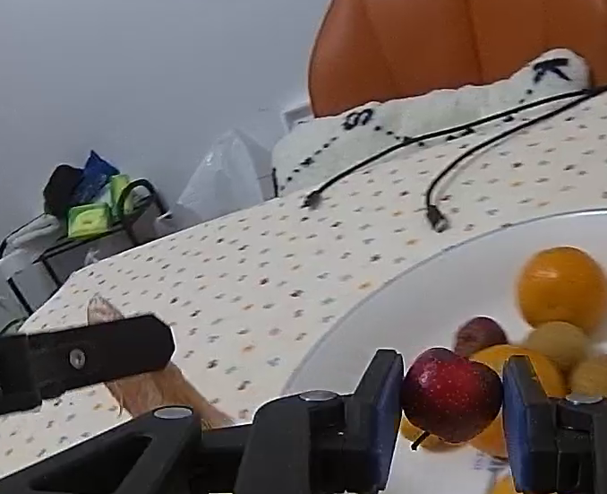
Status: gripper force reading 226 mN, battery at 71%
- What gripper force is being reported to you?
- The reported gripper force is 226 mN.
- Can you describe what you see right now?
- A gripper holds a small dark red fruit over a white plate of fruit on a cream patterned cloth, with black cables, a white cushion and an orange-brown padded back behind it.
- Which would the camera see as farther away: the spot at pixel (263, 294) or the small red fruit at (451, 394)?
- the spot at pixel (263, 294)
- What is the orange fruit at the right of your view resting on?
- The orange fruit is on a white plate.
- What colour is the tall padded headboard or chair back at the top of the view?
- Orange-brown
